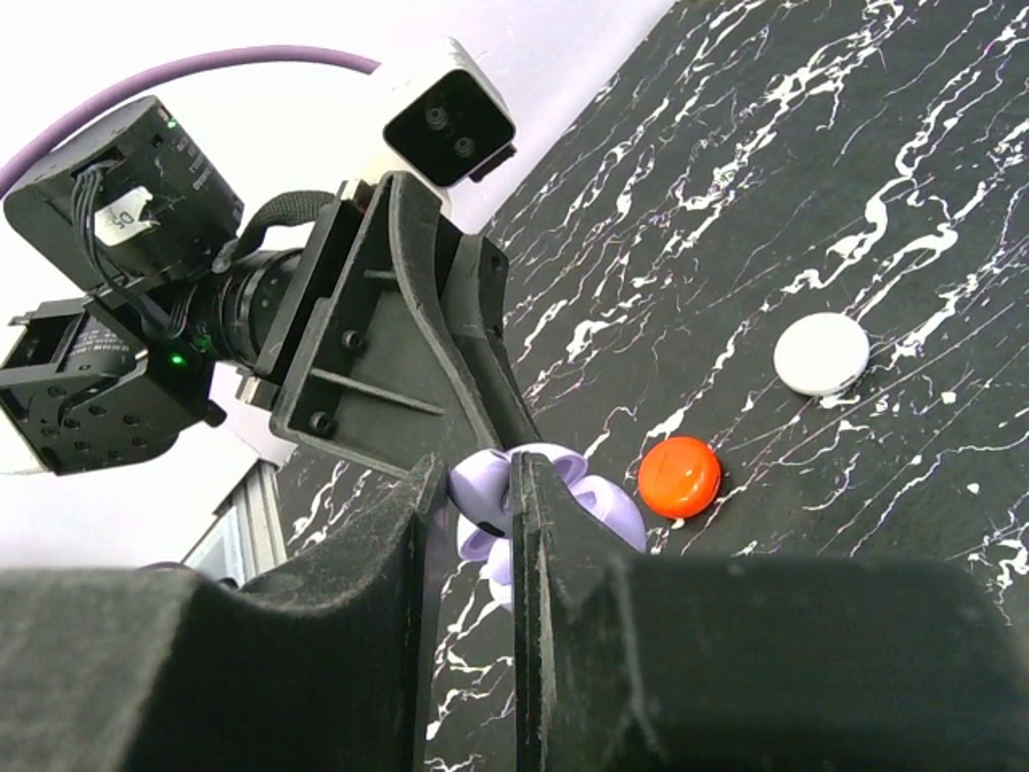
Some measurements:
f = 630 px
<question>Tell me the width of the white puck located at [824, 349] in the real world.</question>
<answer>5.0cm</answer>
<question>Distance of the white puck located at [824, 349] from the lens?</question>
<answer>35.1cm</answer>
